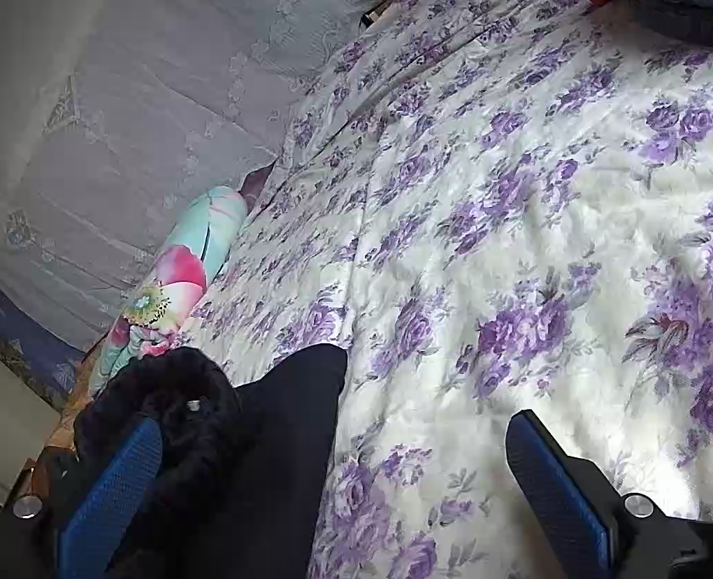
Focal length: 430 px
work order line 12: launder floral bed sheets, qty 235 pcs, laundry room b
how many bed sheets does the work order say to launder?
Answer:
235 pcs
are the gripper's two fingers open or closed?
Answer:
open, spread apart
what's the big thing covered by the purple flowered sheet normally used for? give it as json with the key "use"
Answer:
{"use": "sleeping or resting on"}
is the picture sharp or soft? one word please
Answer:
soft
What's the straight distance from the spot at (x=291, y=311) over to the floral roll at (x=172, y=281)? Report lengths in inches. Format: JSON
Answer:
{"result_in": 18.0}
